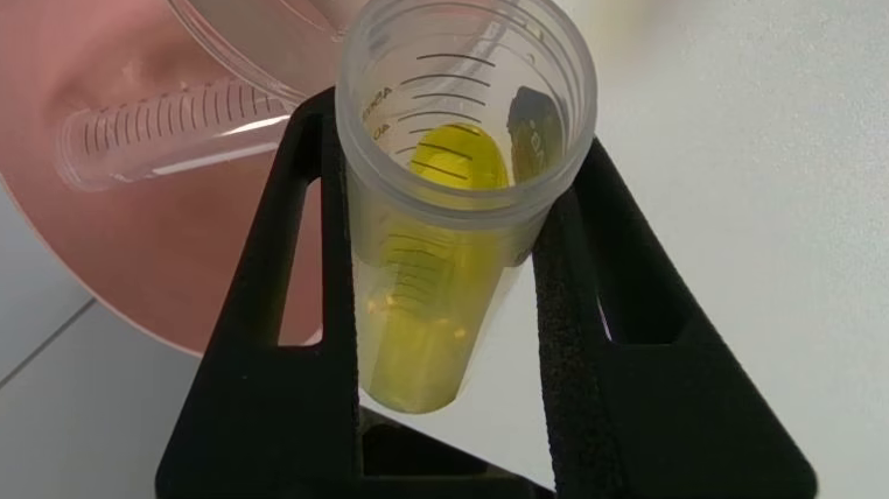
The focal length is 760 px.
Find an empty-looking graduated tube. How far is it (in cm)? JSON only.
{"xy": [195, 126], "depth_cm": 25.9}
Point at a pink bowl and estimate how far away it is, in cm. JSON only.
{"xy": [81, 39], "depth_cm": 27.3}
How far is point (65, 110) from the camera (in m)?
0.28
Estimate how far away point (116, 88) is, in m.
0.29
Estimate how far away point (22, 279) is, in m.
0.39
